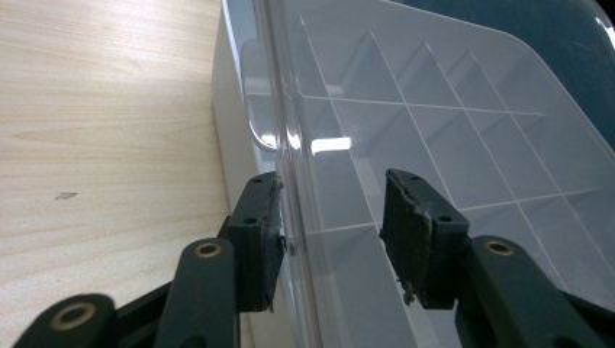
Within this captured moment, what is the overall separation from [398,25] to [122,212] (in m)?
0.221

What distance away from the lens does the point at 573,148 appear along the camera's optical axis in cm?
25.6

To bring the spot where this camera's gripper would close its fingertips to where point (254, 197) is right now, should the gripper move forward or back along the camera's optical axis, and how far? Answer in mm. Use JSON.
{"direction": "back", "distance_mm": 30}

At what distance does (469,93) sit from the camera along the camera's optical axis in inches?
9.98

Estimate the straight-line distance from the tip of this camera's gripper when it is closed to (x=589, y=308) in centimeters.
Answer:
7.2

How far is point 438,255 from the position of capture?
0.236 feet

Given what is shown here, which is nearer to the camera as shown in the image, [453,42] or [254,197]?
[254,197]

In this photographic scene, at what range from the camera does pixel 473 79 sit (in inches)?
10.25

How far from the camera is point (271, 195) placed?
88 millimetres

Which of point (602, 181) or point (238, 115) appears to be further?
point (602, 181)

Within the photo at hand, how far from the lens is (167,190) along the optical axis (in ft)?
0.604

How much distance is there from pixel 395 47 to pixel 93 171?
0.213 meters

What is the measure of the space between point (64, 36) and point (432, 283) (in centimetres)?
25.7

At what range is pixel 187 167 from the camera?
196mm

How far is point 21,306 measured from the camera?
0.136 metres

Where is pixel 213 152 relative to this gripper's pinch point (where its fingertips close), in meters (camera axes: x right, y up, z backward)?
(-0.071, 0.022, -0.094)

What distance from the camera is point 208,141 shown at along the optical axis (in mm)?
210

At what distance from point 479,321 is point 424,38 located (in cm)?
23.2

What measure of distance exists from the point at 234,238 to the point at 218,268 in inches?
0.41

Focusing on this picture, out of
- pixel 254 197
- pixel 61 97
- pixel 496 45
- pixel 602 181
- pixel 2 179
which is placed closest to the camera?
pixel 254 197

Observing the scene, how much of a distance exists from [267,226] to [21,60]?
21.0cm

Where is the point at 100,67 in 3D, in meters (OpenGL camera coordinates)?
(-0.135, 0.070, -0.204)

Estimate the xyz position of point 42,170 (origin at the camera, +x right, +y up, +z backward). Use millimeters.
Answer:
(-138, 2, -163)

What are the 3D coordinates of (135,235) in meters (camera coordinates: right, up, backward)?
(-0.091, -0.033, -0.166)

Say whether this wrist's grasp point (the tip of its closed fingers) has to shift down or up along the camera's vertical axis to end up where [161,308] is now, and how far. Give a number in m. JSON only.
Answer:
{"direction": "down", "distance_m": 0.020}

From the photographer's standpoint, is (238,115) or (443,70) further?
(443,70)

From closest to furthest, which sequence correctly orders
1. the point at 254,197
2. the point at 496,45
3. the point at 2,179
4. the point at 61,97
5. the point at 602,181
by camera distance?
the point at 254,197 → the point at 2,179 → the point at 61,97 → the point at 602,181 → the point at 496,45
